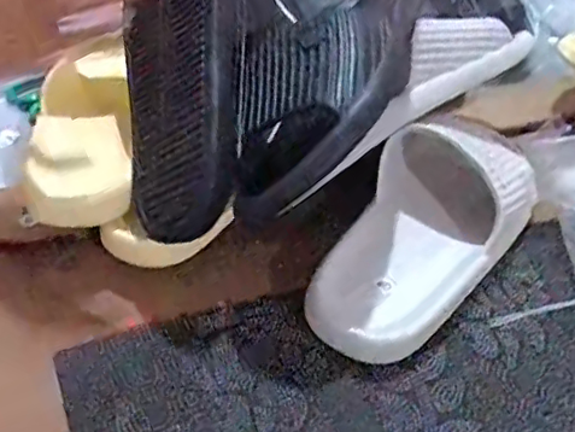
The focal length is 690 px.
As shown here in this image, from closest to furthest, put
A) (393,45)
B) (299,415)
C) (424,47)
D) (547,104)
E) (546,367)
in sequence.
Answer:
1. (299,415)
2. (546,367)
3. (424,47)
4. (393,45)
5. (547,104)

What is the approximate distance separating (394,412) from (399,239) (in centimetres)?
13.0

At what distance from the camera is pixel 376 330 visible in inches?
17.06

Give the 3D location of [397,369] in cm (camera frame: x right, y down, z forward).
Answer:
(6.7, 9.5, 43.0)

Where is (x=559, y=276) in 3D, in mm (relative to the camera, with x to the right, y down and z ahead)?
(192, 43, 500)

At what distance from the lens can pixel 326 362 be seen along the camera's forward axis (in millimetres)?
428

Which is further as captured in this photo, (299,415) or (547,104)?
(547,104)

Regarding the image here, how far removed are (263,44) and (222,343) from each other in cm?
19.7

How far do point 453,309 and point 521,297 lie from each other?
2.17 inches

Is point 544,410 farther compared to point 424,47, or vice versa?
point 424,47

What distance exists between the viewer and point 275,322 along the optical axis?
44.7 cm

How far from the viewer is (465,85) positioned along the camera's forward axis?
528 millimetres

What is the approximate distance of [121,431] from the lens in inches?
15.25

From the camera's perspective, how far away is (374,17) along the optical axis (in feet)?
1.80

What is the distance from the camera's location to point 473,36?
1.706 feet

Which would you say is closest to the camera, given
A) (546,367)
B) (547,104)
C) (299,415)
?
(299,415)

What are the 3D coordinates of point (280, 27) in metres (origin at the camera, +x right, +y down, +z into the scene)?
(-0.005, -0.125, 0.459)

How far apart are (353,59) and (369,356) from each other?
0.754 ft

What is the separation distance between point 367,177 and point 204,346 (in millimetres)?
174

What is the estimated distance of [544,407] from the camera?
421mm

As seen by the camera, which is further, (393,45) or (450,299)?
(393,45)

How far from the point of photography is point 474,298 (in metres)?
0.47

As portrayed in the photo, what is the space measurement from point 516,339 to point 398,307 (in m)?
0.08
